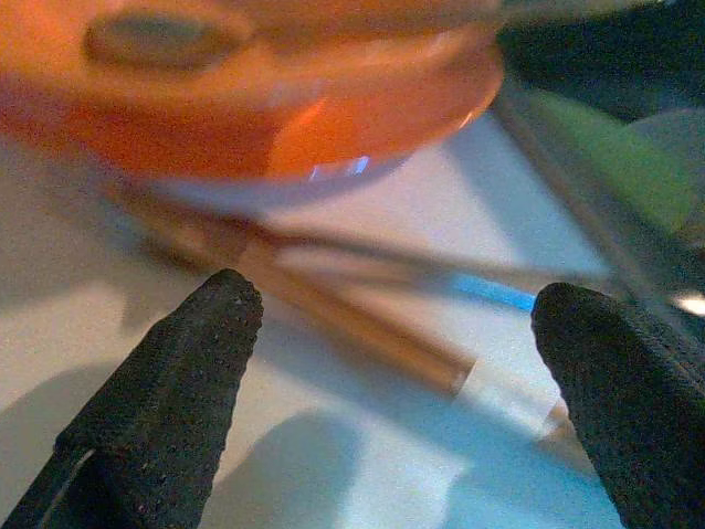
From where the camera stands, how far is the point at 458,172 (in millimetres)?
185

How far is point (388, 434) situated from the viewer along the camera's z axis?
0.406ft

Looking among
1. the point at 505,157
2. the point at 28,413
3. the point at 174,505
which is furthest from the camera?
the point at 505,157

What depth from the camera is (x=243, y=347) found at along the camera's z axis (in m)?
0.094

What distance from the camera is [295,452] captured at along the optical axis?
118 millimetres

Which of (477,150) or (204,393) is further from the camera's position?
(477,150)

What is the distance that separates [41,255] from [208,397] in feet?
0.326

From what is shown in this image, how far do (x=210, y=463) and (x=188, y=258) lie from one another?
0.264 feet

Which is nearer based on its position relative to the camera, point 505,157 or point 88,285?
point 88,285

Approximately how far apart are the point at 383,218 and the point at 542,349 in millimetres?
81

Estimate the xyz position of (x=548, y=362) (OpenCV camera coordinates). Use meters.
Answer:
(0.043, 0.022, 0.097)

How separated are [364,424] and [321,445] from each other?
1.3 centimetres

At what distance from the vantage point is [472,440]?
12.5 centimetres

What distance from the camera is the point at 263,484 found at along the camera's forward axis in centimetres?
11.3

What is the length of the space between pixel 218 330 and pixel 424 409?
72 millimetres

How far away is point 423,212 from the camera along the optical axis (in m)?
0.170

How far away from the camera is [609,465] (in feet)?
0.244

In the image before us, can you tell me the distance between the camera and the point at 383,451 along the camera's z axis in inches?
4.77

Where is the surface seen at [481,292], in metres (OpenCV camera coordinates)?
(0.045, 0.010, 0.154)

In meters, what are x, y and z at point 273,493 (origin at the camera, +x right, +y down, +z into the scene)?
(-0.020, 0.058, 0.112)

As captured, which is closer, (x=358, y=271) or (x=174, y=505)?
(x=174, y=505)

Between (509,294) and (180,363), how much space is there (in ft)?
0.393

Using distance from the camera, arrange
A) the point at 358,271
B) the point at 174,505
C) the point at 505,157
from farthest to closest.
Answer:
1. the point at 505,157
2. the point at 358,271
3. the point at 174,505
